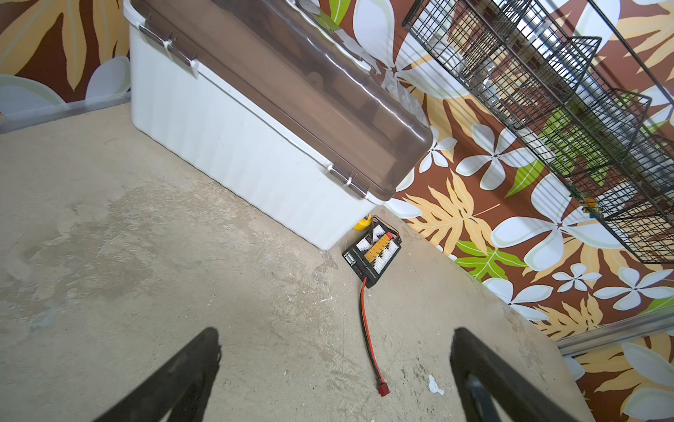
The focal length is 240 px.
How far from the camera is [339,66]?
8.72 inches

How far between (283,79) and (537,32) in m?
0.415

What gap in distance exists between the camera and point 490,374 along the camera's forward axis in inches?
2.83

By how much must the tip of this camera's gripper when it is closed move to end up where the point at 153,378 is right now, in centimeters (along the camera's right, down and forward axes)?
(-5.1, -0.5, -2.7)

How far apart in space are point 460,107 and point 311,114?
0.372 m

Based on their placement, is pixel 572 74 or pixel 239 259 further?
pixel 572 74

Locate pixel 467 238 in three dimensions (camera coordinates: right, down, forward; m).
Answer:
(0.346, 0.073, 0.621)

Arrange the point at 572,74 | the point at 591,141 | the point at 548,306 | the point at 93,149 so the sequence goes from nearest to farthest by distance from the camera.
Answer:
1. the point at 93,149
2. the point at 572,74
3. the point at 591,141
4. the point at 548,306

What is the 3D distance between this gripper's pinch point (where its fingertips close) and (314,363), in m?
0.202

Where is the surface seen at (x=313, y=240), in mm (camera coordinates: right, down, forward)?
(-32, 44, 350)

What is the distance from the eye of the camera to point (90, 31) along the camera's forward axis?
0.294m

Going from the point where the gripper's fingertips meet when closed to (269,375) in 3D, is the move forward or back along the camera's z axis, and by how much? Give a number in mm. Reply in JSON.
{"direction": "forward", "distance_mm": 137}

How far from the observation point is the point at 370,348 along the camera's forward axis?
309 mm

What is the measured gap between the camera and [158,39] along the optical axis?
8.56 inches

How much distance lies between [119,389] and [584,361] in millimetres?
1059

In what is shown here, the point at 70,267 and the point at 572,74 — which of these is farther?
the point at 572,74

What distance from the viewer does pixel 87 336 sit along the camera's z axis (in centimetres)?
17.8

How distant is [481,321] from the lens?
522mm

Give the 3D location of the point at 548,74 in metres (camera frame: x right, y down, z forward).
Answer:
(0.358, -0.211, 0.396)

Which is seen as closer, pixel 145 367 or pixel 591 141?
pixel 145 367

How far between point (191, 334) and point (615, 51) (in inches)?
27.27

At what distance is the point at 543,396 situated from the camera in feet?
0.206

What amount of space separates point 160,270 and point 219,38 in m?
0.217

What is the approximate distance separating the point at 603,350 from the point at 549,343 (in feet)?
0.509

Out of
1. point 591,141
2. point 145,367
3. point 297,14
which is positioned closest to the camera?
point 145,367

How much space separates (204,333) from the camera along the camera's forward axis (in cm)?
8.7

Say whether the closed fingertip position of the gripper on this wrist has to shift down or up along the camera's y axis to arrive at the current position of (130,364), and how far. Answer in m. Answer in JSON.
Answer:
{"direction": "down", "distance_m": 0.062}
